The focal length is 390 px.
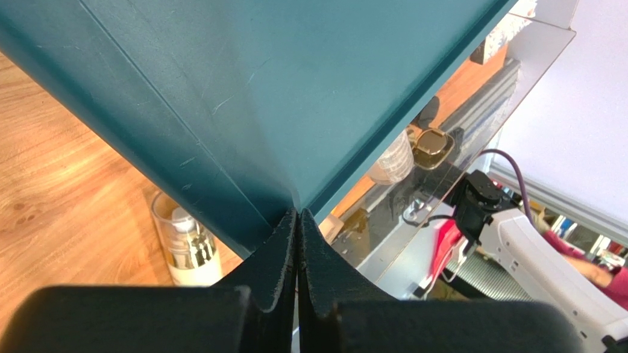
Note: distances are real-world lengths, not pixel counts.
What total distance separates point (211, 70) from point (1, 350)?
0.271 feet

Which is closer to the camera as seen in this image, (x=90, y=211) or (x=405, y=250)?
(x=90, y=211)

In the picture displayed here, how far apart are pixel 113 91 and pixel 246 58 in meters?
0.038

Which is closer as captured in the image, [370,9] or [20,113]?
[370,9]

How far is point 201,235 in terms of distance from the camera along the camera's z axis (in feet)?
1.013

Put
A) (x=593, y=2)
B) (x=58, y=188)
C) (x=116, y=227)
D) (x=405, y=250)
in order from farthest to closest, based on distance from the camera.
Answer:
(x=405, y=250) > (x=593, y=2) > (x=116, y=227) > (x=58, y=188)

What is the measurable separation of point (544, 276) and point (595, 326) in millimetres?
70

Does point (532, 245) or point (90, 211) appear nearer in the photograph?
point (90, 211)

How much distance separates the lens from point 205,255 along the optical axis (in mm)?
318

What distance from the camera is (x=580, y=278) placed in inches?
19.12

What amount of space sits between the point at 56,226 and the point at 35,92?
95mm

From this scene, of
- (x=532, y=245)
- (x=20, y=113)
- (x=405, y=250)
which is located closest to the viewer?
(x=20, y=113)

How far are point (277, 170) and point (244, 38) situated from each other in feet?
0.149

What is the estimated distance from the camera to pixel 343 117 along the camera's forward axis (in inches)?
5.79

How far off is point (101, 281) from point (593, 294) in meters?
0.522

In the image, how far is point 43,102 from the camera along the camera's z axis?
0.210 m

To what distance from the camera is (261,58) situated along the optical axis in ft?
0.363

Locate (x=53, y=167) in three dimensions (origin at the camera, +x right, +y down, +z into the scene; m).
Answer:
(-0.160, -0.006, 0.232)

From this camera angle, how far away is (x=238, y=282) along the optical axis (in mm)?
80

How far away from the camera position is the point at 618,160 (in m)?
0.768

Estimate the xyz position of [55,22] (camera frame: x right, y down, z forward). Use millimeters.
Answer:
(-49, -29, 70)

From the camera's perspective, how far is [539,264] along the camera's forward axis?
0.500 metres

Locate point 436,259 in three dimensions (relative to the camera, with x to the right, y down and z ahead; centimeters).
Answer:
(31.1, 21.3, 102.1)
